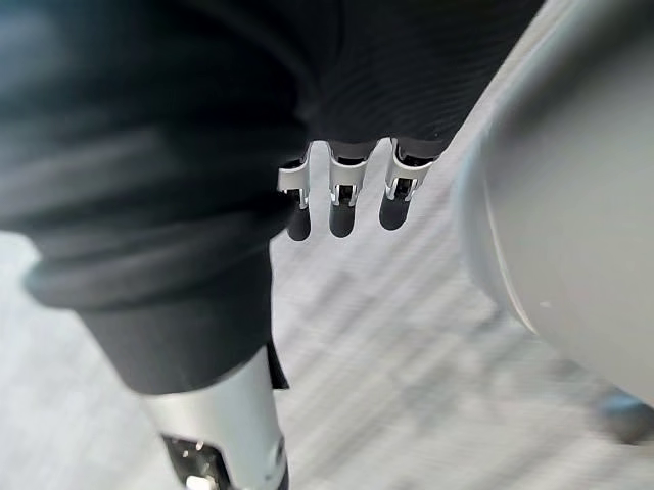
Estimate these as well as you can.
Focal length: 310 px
distance camera the surface at (102, 368)
[metres] Digits only. 1.010
depth of the surface at (387, 415)
[metres] Digits only. 0.580
How long would a straight line from the surface at (439, 68) to the surface at (396, 379) be in metres? Digits only. 0.580
Need to know the nearer one: the surface at (439, 68) or the surface at (628, 266). surface at (439, 68)
what is distance of the surface at (232, 343) to the camera
[metres] Digits only. 0.064
depth of the surface at (195, 363)
[metres] Digits only. 0.061
I'd like the distance from the camera to the surface at (396, 379). [metres] Digits only. 0.572
What's the length of the vector from the surface at (628, 266) to the surface at (387, 415) in metres? Digits only. 0.567
